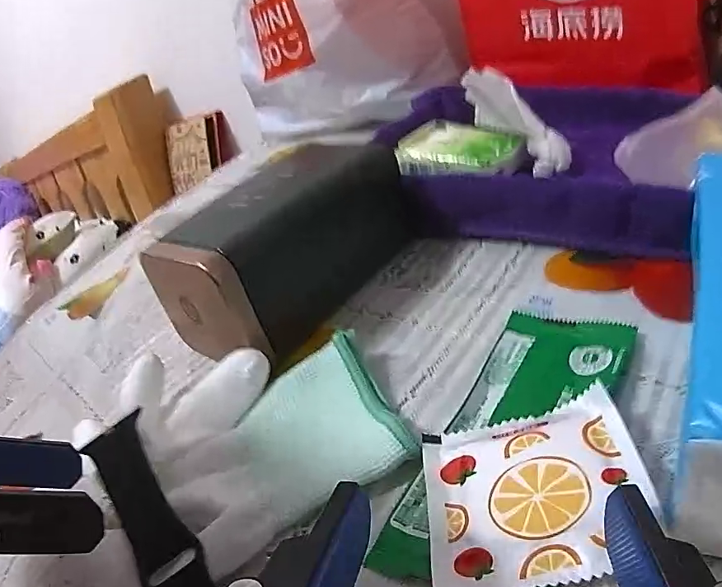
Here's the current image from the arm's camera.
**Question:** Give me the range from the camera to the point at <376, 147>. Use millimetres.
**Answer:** Roughly 262 mm.

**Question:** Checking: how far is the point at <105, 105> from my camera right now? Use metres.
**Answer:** Somewhere near 0.884 m.

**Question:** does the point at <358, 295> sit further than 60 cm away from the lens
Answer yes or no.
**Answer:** no

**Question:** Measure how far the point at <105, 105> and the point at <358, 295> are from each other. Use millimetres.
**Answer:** I'd say 901 mm.

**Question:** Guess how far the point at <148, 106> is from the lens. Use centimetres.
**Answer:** I'd estimate 92.6 cm.

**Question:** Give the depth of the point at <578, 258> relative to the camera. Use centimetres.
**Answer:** About 23.2 cm.

